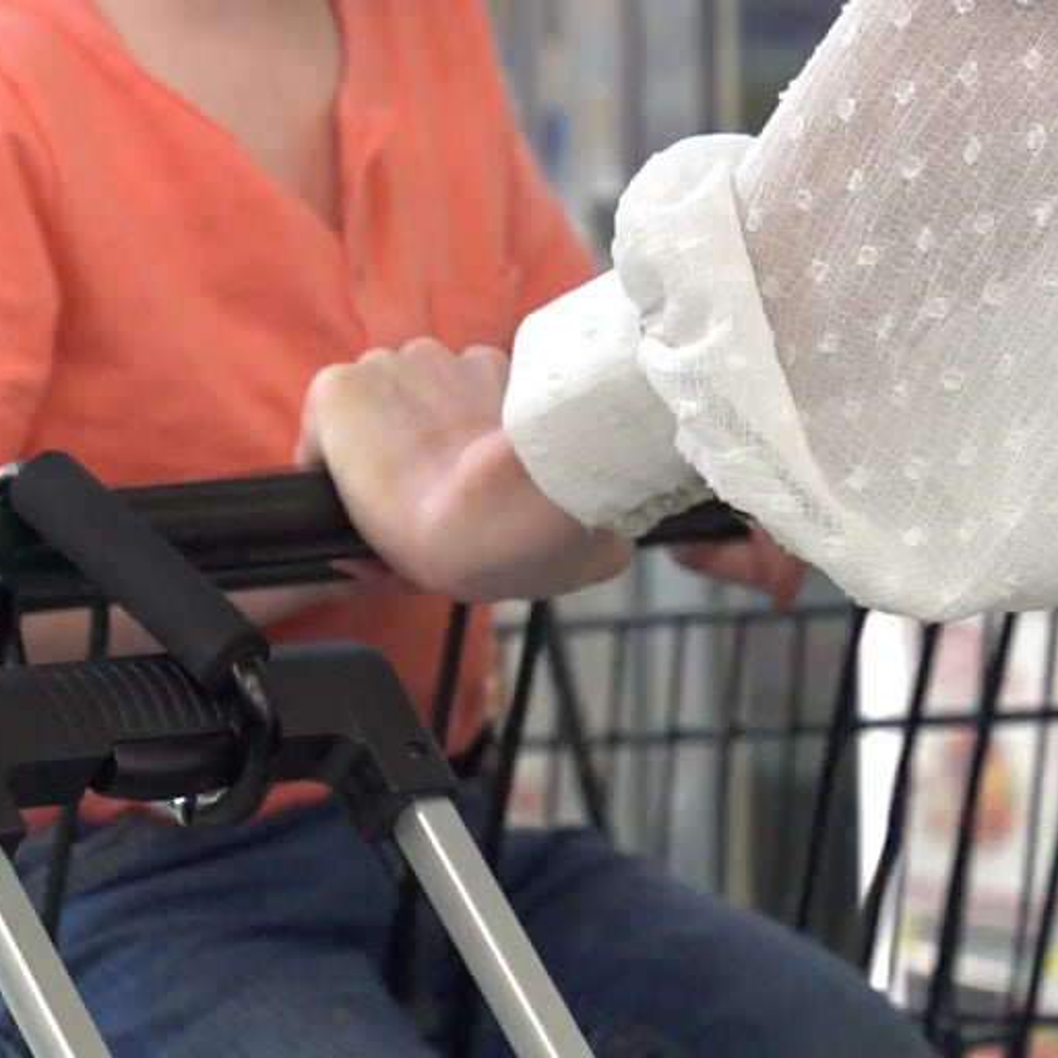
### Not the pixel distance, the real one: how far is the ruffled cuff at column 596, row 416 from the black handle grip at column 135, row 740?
~17 centimeters

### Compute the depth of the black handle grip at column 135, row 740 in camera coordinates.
~124 centimeters

